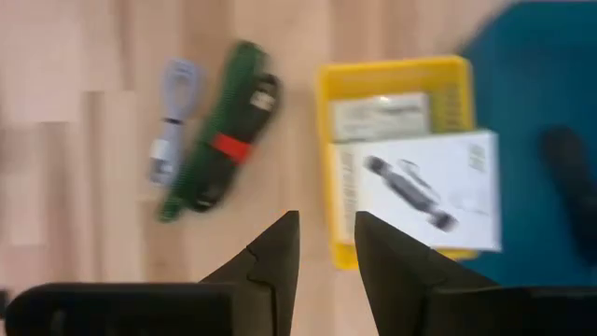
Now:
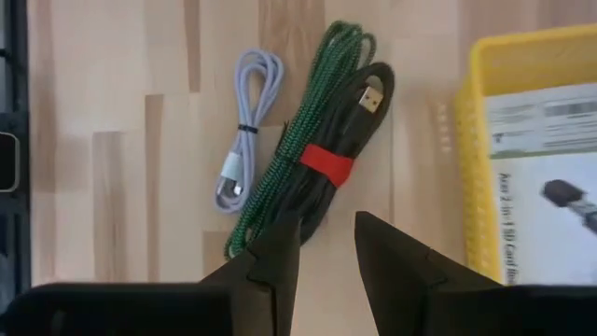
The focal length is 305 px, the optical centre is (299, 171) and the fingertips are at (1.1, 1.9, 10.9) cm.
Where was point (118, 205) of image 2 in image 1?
[63, 184]
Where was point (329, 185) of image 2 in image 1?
[235, 163]
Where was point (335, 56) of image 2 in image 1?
[239, 68]
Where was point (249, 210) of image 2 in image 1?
[176, 183]
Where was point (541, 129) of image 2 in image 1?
[368, 123]
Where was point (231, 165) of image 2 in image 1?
[161, 149]
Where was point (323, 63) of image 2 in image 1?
[231, 73]
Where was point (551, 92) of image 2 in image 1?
[376, 100]
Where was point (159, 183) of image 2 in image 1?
[100, 165]
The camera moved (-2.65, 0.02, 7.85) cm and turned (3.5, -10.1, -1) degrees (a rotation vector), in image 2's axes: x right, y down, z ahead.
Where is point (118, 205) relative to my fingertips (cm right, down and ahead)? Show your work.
In image 1: (63, 184)
Lens distortion: small
Corrected for the turn = (63, 184) rotated by (-3.5, 10.1, 1) degrees = (138, 197)
Disparity in x = 138 − 118 = 20 px
Pixels from centre = 138 − 299 = -161 px
Depth = (focal length × move right − pixels from centre × move ahead) ÷ disparity = (305 × (-2.65) − (-161) × 7.85) ÷ 20 = (-808.25 − (-1263.85)) ÷ 20 = 455.6 ÷ 20 = 22.8 cm
Right of the camera ≈ -13.7 cm
Down from the camera ≈ 2.6 cm
From the fingertips = (right, down, depth) − fingertips = (-13.7, 2.6, 22.8) − (1.1, 1.9, 10.9) = (-14.8, 0.7, 11.9) cm
Is that point where the fingertips would close? no
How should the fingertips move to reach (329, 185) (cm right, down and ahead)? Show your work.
In image 1: (235, 163)
Lens distortion: small
Corrected for the turn = (235, 163) rotated by (-3.5, 10.1, 1) degrees = (290, 181)
Disparity in x = 290 − 329 = -39 px
Pixels from centre = 290 − 299 = -9 px
Depth = (focal length × move right − pixels from centre × move ahead) ÷ disparity = (305 × (-2.65) − (-9) × 7.85) ÷ (-39) = (-808.25 − (-70.65)) ÷ (-39) = -737.6 ÷ (-39) = 18.9 cm
Right of the camera = (x − centre x) × depth ÷ focal length = (329 − 299) × 18.9 ÷ 305 = 1.9 cm
Down from the camera = (y − centre y) × depth ÷ focal length = (185 − 171) × 18.9 ÷ 305 = 0.9 cm
From the fingertips = (right, down, depth) − fingertips = (1.9, 0.9, 18.9) − (1.1, 1.9, 10.9) = (0.8, -1.0, 8.0) cm
Is that point where the fingertips would close? no
